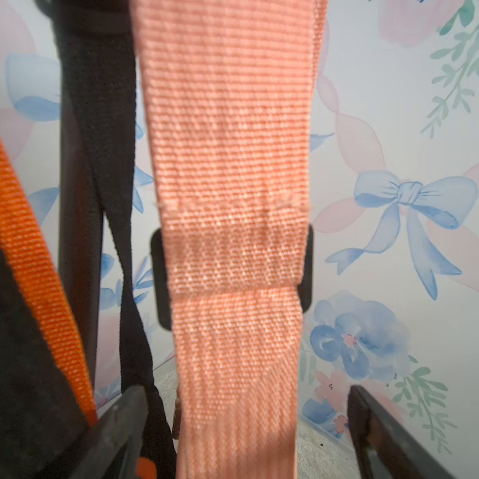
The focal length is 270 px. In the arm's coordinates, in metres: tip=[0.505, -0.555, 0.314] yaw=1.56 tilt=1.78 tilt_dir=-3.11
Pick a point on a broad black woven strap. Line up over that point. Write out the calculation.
Broad black woven strap: at (97, 57)
Where the gripper would land: (248, 395)
Error right in the picture ≈ -0.062 m
Error up in the picture ≈ 0.010 m
Picture right, in the arm's axes = (cos(yaw), sin(yaw)) = (cos(1.56), sin(1.56)) = (0.011, 1.000)
Picture up, in the arm's axes = (-sin(yaw), cos(yaw)) = (-1.000, 0.011)
Move = error right × picture right + error up × picture up = -0.062 × (0.011, 1.000) + 0.010 × (-1.000, 0.011) = (-0.011, -0.062) m
Goal = tip + move = (0.505, -0.555) + (-0.011, -0.062) = (0.494, -0.617) m
Distance to move = √((-0.011)² + (-0.062)²) = 0.063 m
Already lined up (within 0.02 m)? 0.063 ≥ 0.02, so no
